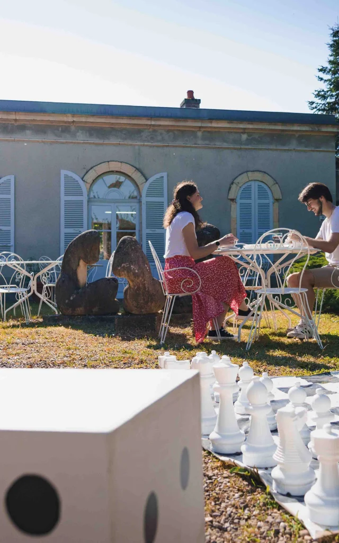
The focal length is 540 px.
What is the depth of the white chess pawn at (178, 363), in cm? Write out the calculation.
Edge pixels: (163, 362), (190, 363)
Actual span ≈ 13.2 cm
Span in pixels = sqrt((190 - 163)^2 + (363 - 362)^2) = 27 px
Distance = focal length * actual span / span in pixels = 540 * 13.2 / 27 = 264.0 cm
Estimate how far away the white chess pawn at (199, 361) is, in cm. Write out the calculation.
Edge pixels: (200, 352), (200, 371)
Actual span ≈ 9.8 cm
Span in pixels = 371 - 352 = 19 px
Distance = focal length * actual span / span in pixels = 540 * 9.8 / 19 = 278.5 cm
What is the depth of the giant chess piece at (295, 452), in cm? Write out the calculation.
Edge pixels: (293, 408), (292, 496)
Actual span ≈ 29.2 cm
Span in pixels = sqrt((293 - 292)^2 + (496 - 408)^2) = 88 px
Distance = focal length * actual span / span in pixels = 540 * 29.2 / 88 = 179.2 cm
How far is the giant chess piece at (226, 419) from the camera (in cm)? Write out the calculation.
Edge pixels: (231, 363), (226, 454)
Actual span ≈ 37.6 cm
Span in pixels = sqrt((231 - 226)^2 + (454 - 363)^2) = 91 px
Distance = focal length * actual span / span in pixels = 540 * 37.6 / 91 = 223.1 cm
